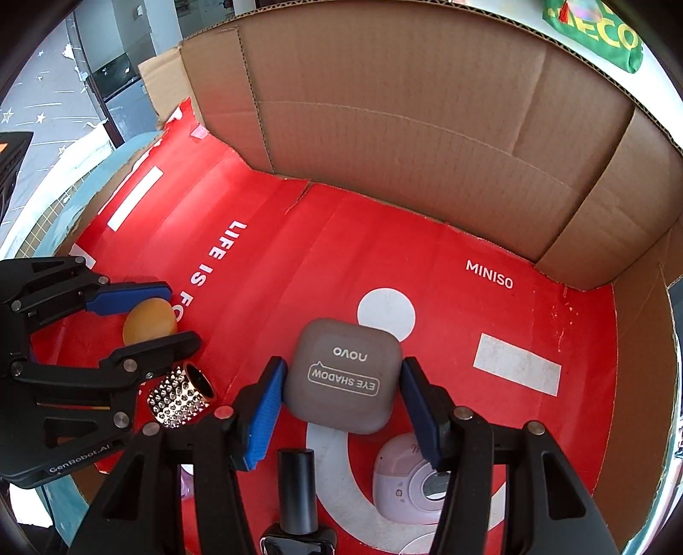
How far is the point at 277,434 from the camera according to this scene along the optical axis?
0.111 meters

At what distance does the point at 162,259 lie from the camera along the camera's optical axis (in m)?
0.152

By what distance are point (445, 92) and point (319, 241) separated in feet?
0.369

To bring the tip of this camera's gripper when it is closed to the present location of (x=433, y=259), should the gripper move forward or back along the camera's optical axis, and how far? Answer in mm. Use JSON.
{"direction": "forward", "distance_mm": 23}

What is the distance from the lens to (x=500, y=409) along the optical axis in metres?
0.113

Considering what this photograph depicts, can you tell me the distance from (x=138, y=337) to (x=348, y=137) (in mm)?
170

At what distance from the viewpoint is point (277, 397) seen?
0.329 feet

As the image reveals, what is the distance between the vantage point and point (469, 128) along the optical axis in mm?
100

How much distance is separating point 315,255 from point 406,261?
0.178 ft

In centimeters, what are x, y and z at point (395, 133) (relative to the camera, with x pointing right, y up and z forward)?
(2.9, 9.1, 12.4)

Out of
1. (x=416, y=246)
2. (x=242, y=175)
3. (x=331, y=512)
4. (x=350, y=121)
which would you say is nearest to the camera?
(x=331, y=512)

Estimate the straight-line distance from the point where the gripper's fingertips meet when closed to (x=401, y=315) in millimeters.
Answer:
41

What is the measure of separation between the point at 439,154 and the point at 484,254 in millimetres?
71

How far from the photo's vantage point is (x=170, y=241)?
156 mm

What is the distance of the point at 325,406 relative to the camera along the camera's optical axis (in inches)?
3.96

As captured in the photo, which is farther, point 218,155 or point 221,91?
point 218,155

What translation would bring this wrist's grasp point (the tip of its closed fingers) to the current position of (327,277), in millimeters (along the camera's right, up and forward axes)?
(-9, 47, 18)

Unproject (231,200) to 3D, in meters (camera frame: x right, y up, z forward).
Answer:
(-0.087, 0.075, 0.181)

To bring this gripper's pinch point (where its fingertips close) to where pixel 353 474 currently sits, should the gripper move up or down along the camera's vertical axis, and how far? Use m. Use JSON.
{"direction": "down", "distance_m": 0.047}

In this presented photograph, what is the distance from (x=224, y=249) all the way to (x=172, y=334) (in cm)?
6.7

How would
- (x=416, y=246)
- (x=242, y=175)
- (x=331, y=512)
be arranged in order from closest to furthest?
(x=331, y=512) < (x=416, y=246) < (x=242, y=175)

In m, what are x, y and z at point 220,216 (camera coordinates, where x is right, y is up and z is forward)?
(-0.091, 0.060, 0.174)

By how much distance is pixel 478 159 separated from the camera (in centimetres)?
11.2

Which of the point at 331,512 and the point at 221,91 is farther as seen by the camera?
the point at 221,91

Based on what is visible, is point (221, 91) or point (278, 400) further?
point (221, 91)

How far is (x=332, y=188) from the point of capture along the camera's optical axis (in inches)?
6.91

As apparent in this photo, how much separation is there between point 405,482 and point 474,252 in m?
0.138
